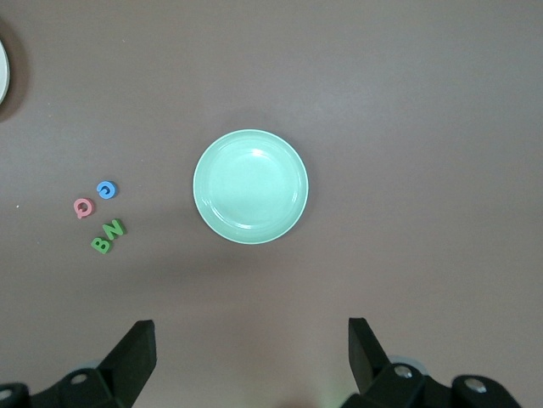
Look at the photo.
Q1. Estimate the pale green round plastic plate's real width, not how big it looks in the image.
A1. Approximately 7.8 inches

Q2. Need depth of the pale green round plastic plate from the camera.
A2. Approximately 23.1 inches

